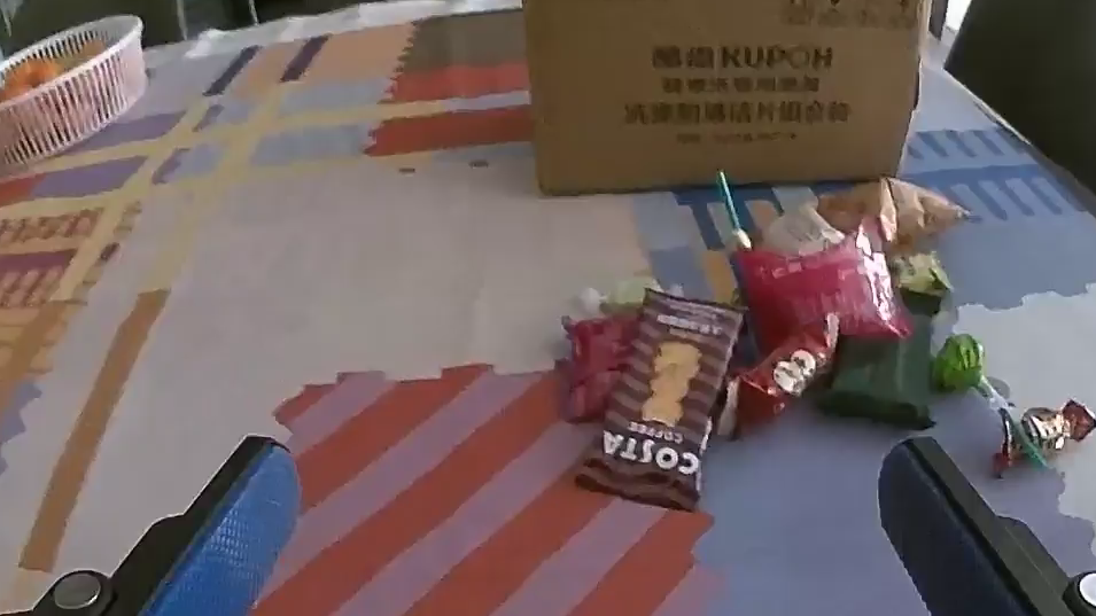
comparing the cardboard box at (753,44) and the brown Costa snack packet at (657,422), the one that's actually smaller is the brown Costa snack packet.
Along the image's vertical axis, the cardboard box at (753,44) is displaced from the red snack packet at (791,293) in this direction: up.
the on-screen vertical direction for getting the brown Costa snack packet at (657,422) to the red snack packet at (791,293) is up
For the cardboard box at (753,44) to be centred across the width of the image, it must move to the left.
